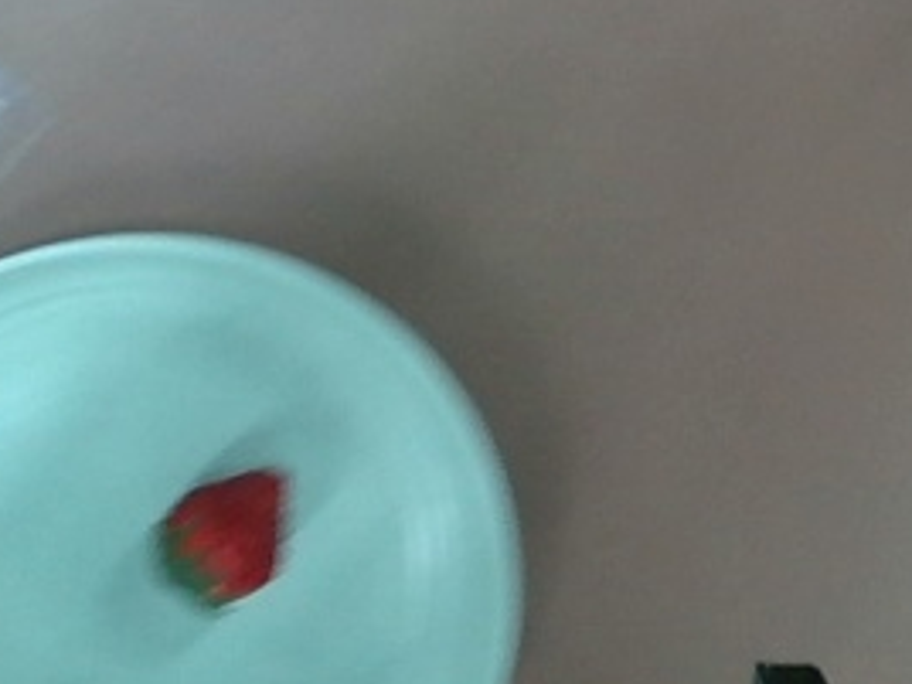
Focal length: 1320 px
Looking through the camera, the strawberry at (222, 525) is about 0.334 m away.
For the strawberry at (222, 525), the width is 0.031 m.
